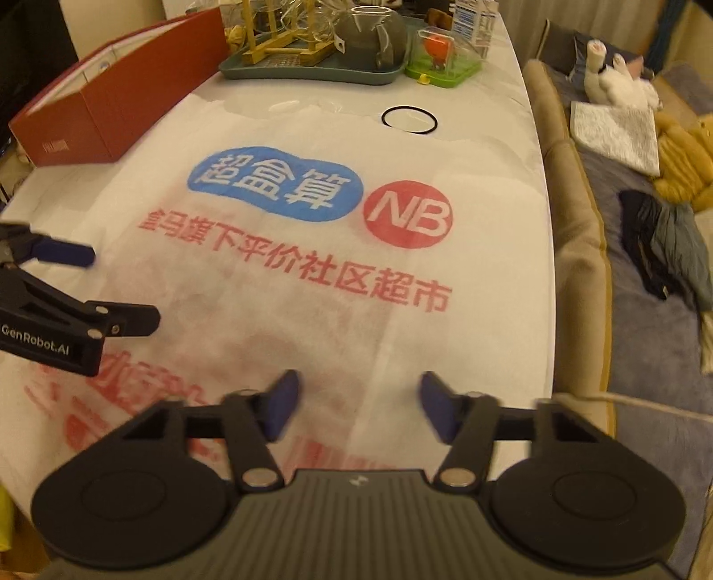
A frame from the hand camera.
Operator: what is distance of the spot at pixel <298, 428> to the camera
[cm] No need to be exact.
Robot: Seen from the camera, the spot at pixel <298, 428> lies at a depth of 15 centimeters.
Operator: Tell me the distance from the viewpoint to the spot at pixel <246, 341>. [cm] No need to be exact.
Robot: Relative to the camera, the spot at pixel <246, 341> sits at a depth of 17 centimeters.
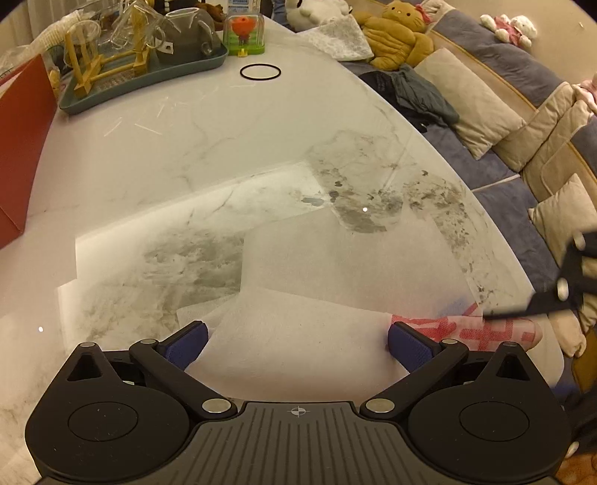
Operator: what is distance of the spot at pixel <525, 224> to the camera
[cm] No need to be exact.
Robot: Seen from the camera, the spot at pixel <525, 224> lies at a depth of 70 centimeters.
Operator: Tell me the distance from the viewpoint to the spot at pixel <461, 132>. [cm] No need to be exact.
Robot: Relative to the camera, the spot at pixel <461, 132> sits at a depth of 82 centimeters.
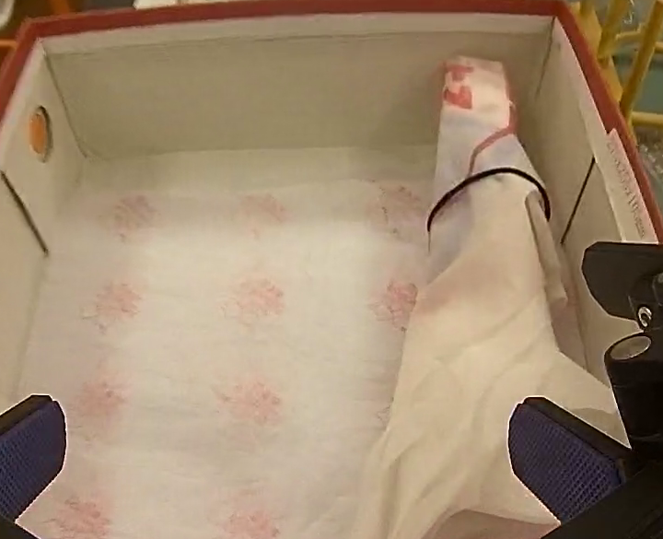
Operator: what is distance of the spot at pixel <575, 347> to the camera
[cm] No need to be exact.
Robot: Seen from the camera, the spot at pixel <575, 347> lies at a depth of 28 centimeters.
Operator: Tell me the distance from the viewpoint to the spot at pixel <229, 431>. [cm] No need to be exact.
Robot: Relative to the camera, the spot at pixel <229, 431> sits at a depth of 28 centimeters.
